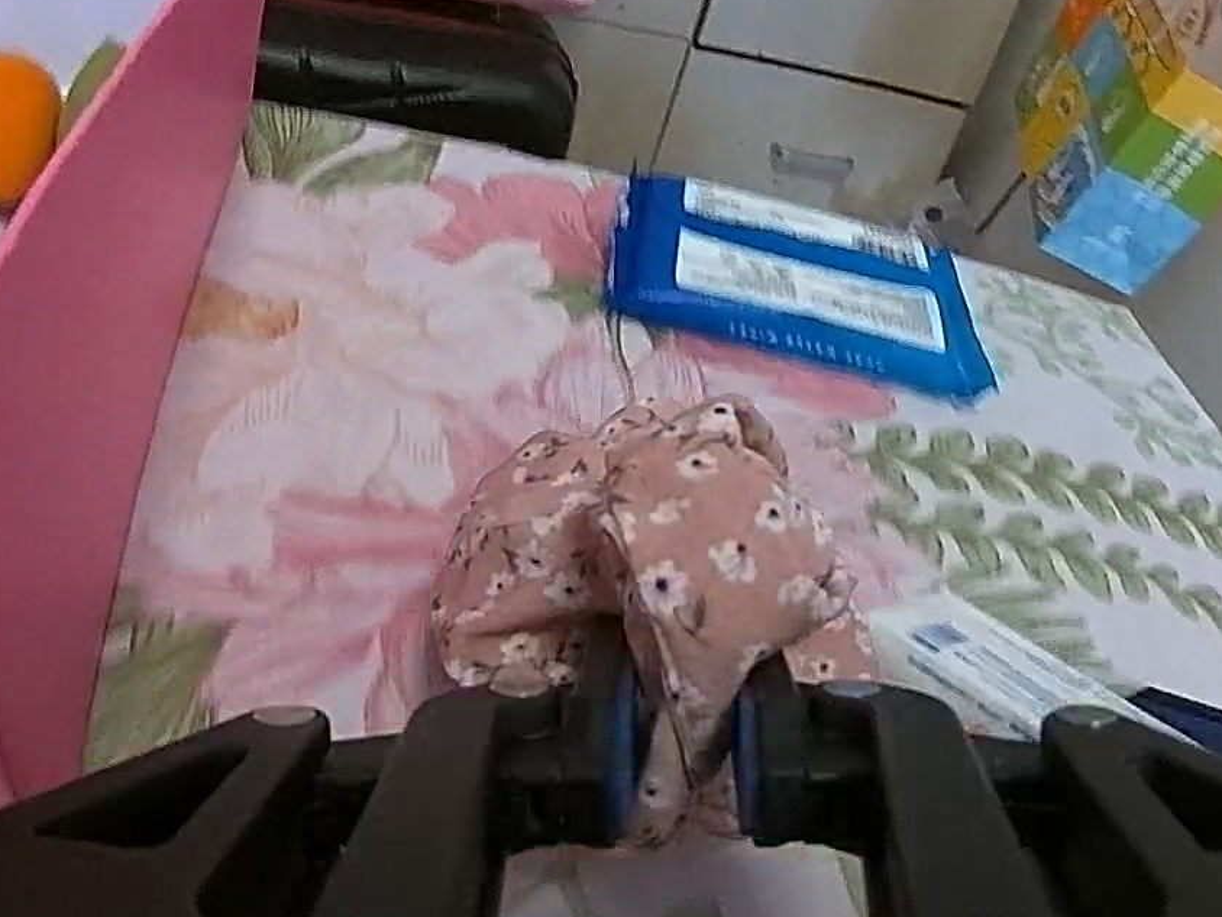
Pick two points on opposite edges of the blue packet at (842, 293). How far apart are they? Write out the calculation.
True size ≈ 12.4 cm
Endpoints: (613, 234), (974, 327)
Size in pixels = √((974 − 613)² + (327 − 234)²) = 373 px
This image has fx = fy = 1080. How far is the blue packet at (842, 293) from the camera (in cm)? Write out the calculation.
Depth = focal length × true size / size in pixels = 1080 × 12.4 / 373 = 35.9 cm
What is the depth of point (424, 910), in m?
0.063
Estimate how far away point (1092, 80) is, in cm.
81.8
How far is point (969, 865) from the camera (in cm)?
6.8
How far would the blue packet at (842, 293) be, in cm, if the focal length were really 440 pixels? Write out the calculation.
Depth = focal length × true size / size in pixels = 440 × 12.4 / 373 = 14.6 cm
